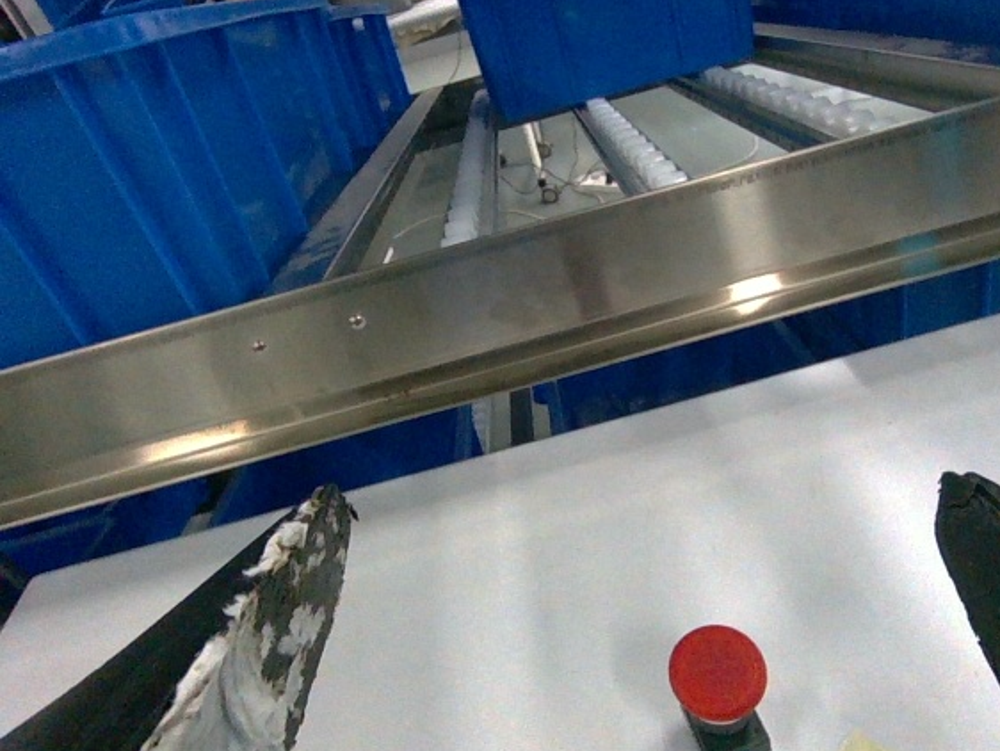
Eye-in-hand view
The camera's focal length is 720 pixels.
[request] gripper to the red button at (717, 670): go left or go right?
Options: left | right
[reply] right
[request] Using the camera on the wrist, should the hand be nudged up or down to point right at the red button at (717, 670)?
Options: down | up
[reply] down
